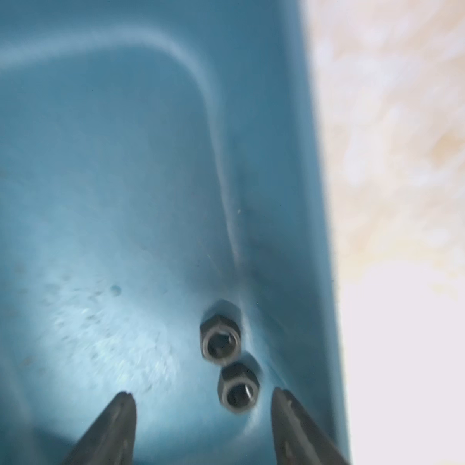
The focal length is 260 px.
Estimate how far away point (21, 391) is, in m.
0.14
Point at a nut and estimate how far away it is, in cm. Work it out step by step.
Pixel: (239, 383)
Edges: (218, 384), (258, 392)
Span in pixels = √((258 − 218)² + (392 − 384)²) = 41 px
Real span ≈ 2.2 cm
Depth = focal length × real span ÷ span in pixels = 260 × 2.2 ÷ 41 = 14.0 cm
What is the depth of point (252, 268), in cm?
13.4
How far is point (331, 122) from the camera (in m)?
0.13
